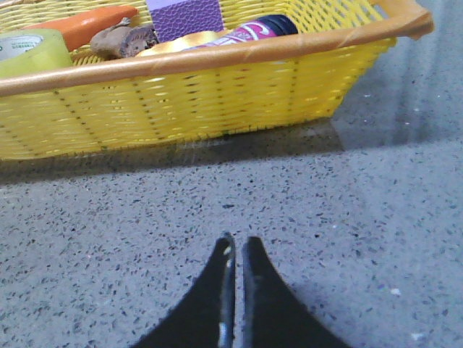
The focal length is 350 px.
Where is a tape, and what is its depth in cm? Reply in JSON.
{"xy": [30, 51], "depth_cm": 26.8}
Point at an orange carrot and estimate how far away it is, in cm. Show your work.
Pixel: (77, 28)
Edges: (79, 14), (87, 42)
Size in pixels = √((87 − 79)² + (42 − 14)²) = 29 px
Real size ≈ 3.0 cm
Depth = focal length × real size ÷ size in pixels = 350 × 3.0 ÷ 29 = 36.2 cm
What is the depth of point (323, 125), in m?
0.240
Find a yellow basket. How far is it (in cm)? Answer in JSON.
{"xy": [94, 105], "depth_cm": 19.1}
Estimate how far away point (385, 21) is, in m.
0.156
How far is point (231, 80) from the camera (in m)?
0.178
